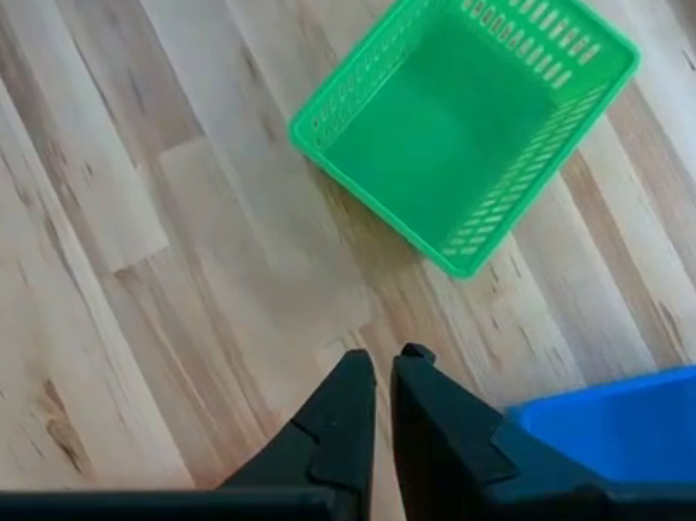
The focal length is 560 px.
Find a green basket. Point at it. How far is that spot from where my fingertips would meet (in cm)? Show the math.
Where the fingertips would meet: pixel (388, 372), depth ≈ 10.9 cm
Green basket: pixel (457, 104), depth ≈ 33.2 cm
Forward = object depth - fingertip depth = 33.2 - 10.9 = 22.3 cm
Right of the fingertips ≈ 6.3 cm
Down from the fingertips ≈ -12.0 cm
Total distance = sqrt(forward^2 + right^2 + down^2) = sqrt(22.3^2 + 6.3^2 + (-12.0)^2) = 26.1 cm
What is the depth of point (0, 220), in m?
0.304
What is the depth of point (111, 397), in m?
0.301
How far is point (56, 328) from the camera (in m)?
0.302
